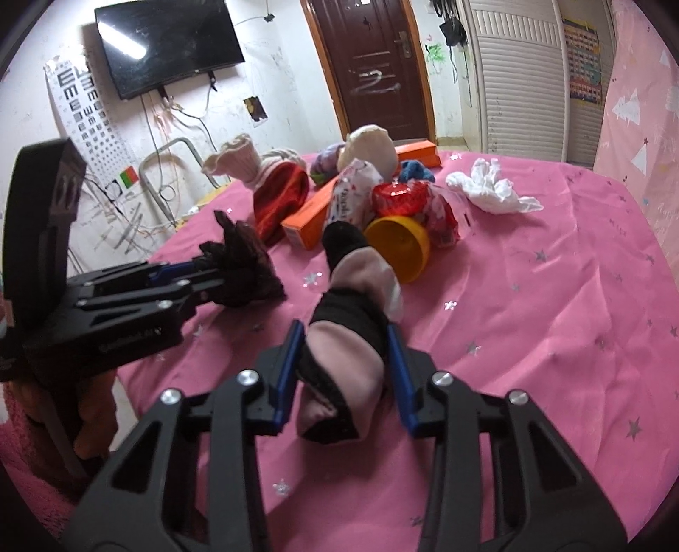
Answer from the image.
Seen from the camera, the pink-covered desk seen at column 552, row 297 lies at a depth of 4.8 inches.
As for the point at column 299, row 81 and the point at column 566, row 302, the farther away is the point at column 299, row 81.
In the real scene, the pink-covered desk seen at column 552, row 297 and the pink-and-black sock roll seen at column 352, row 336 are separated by 5.0 inches, point to point.
